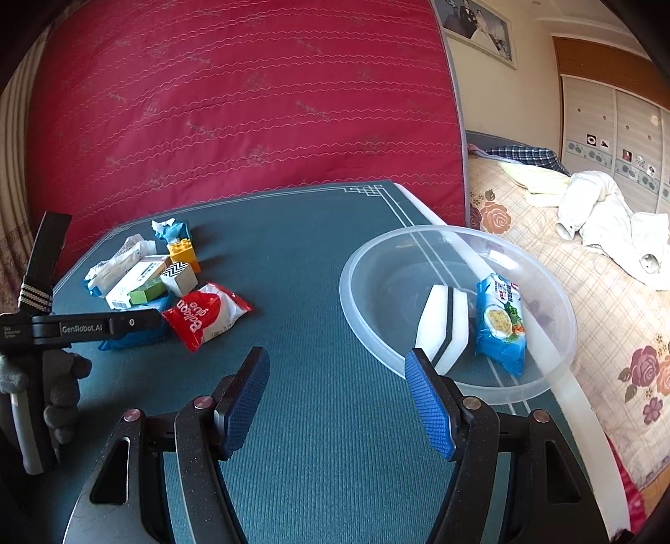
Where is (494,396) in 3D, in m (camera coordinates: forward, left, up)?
(0.118, -0.091, -0.065)

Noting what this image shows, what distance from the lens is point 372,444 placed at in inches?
5.35

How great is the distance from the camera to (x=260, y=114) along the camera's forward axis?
0.563 metres

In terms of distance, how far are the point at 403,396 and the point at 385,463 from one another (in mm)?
51

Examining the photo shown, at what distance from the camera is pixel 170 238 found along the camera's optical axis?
1.047ft

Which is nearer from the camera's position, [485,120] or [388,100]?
[388,100]

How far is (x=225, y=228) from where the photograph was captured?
41.0cm

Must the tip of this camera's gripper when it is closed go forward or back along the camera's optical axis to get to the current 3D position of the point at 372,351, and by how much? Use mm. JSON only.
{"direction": "forward", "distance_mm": 28}

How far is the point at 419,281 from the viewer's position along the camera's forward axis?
10.32 inches

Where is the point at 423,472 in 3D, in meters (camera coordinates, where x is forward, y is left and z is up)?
(0.117, -0.052, -0.113)

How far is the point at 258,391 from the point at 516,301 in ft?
0.696

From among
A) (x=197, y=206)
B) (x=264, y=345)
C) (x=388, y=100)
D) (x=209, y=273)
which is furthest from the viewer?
(x=388, y=100)

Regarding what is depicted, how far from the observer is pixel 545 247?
65.4 centimetres

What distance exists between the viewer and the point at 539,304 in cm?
20.2

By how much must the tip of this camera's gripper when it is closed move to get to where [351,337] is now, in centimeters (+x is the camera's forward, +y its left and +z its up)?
(8.0, -1.2, -0.8)

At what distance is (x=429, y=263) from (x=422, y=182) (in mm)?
500

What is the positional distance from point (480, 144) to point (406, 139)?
118.1 centimetres

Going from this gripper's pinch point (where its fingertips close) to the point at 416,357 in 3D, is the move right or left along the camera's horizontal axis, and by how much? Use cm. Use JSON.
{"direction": "right", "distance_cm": 3.3}

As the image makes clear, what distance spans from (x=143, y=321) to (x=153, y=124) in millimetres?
677

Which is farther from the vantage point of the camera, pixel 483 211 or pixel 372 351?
pixel 483 211

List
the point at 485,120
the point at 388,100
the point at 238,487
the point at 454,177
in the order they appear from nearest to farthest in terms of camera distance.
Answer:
the point at 238,487 < the point at 388,100 < the point at 454,177 < the point at 485,120

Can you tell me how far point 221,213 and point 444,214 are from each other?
620mm

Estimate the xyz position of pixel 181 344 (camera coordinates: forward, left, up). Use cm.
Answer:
(20.8, 14.6, -5.7)

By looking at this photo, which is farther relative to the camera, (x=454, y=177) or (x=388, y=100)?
(x=454, y=177)

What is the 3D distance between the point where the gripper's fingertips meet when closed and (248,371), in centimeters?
5.1

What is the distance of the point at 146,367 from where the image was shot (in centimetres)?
18.3

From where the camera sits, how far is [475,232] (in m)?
0.273
